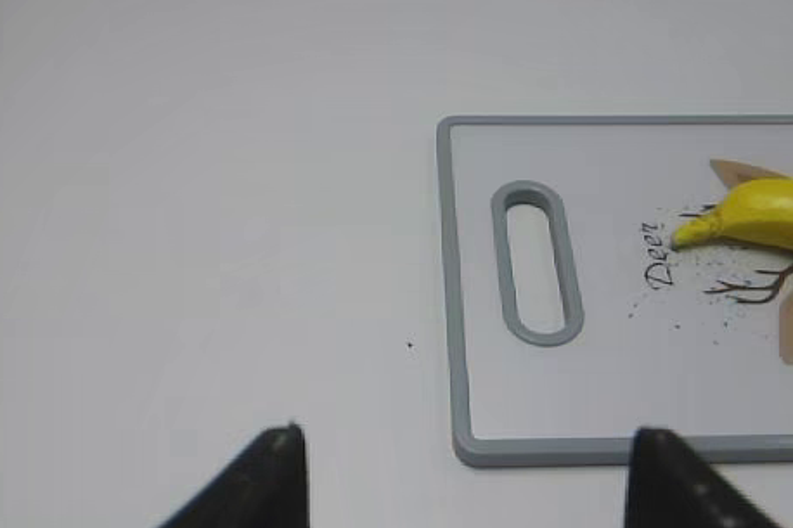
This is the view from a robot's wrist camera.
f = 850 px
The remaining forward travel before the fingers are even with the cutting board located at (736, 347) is 271mm.
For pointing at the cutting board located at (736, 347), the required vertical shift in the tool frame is down.
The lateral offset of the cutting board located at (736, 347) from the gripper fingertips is 134mm right.
